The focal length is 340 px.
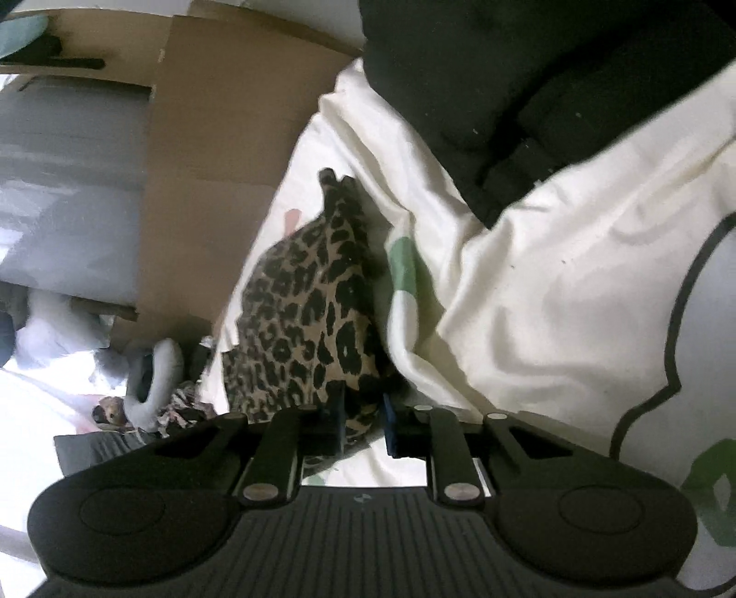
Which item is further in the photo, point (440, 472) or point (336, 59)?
point (336, 59)

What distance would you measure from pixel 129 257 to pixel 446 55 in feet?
2.442

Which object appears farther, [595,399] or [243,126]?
[243,126]

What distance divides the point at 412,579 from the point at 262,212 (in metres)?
0.532

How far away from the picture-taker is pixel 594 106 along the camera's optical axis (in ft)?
0.273

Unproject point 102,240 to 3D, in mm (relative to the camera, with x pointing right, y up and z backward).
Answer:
(-548, 156, -567)

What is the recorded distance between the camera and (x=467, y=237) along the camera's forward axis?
0.506 feet

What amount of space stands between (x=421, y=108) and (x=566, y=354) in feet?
0.492

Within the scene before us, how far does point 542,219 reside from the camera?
118mm

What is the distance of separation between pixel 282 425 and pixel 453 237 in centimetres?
11.5

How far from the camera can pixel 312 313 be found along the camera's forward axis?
21.7 cm

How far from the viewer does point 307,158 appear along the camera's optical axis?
0.339 meters

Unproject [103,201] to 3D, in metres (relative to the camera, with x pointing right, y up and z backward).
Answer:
(-0.488, 0.213, -0.493)

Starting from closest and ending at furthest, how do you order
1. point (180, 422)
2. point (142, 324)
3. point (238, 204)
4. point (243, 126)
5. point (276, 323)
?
1. point (276, 323)
2. point (243, 126)
3. point (238, 204)
4. point (180, 422)
5. point (142, 324)

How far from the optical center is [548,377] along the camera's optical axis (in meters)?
0.108

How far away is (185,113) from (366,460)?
39.0cm

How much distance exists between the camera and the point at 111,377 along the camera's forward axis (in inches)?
33.06

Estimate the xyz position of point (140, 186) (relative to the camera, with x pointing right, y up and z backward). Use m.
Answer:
(-0.404, 0.231, -0.503)

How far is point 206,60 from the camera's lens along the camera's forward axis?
0.254 meters

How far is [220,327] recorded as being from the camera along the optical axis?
2.594 feet

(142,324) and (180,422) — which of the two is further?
(142,324)

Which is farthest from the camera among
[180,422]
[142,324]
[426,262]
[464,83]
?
[142,324]

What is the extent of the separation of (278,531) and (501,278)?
12.5cm
